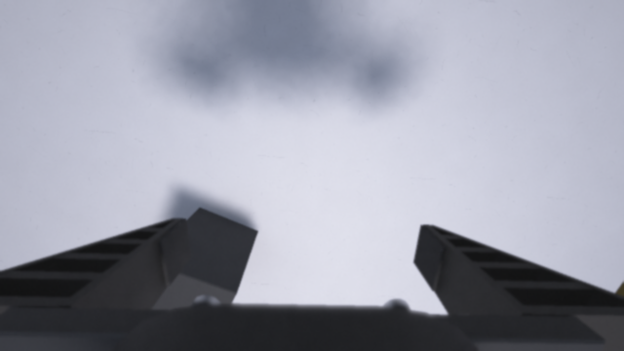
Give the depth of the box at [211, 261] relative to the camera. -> 0.179 m
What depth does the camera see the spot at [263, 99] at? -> 0.203 m
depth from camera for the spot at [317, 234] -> 0.249 m
